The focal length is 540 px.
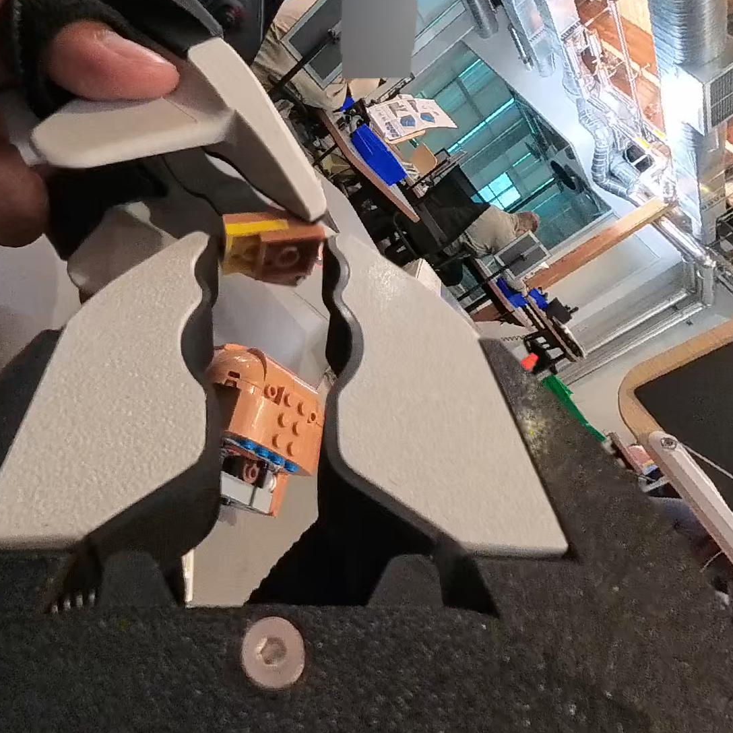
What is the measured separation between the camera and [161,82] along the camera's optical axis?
0.119 metres

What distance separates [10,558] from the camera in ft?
0.193

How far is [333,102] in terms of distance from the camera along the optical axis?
252.0 centimetres

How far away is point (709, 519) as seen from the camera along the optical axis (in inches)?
22.04

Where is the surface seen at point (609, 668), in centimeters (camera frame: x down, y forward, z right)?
(2.8, 6.4, 2.2)

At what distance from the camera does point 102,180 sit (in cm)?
15.8

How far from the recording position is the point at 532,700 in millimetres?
57

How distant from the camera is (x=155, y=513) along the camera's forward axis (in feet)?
0.222

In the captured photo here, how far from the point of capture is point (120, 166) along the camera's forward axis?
159 mm

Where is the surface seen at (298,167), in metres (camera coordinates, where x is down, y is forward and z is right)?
(-0.051, 0.127, -0.018)

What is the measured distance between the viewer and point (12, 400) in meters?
0.073
